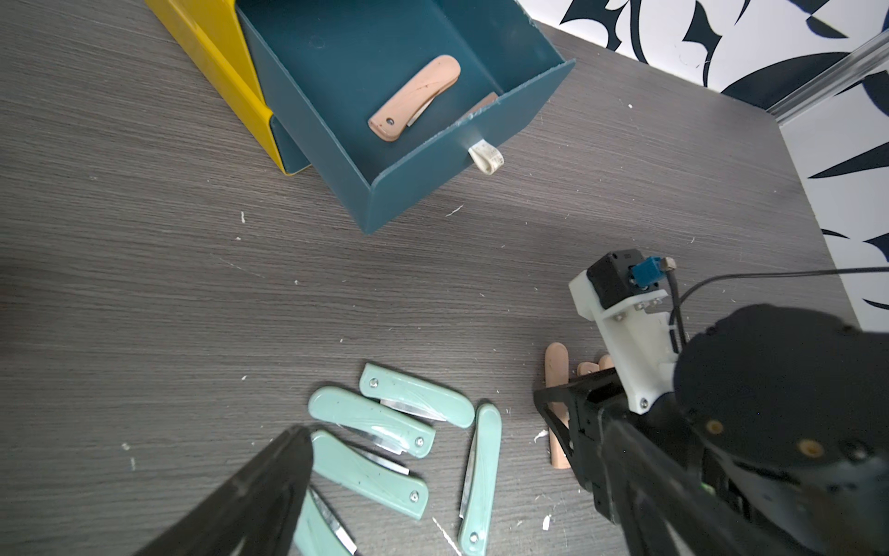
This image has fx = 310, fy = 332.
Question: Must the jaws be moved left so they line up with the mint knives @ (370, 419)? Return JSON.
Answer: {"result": true}

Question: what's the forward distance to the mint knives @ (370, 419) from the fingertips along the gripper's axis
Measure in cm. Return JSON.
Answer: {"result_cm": 9.8}

